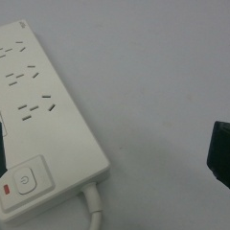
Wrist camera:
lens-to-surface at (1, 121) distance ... 166 millimeters
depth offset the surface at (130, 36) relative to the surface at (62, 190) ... 133 millimeters
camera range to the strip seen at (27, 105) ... 177 millimeters
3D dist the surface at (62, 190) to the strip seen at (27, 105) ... 82 millimeters
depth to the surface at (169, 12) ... 308 millimeters
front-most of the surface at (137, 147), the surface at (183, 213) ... The surface at (183, 213)
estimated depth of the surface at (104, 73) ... 238 millimeters
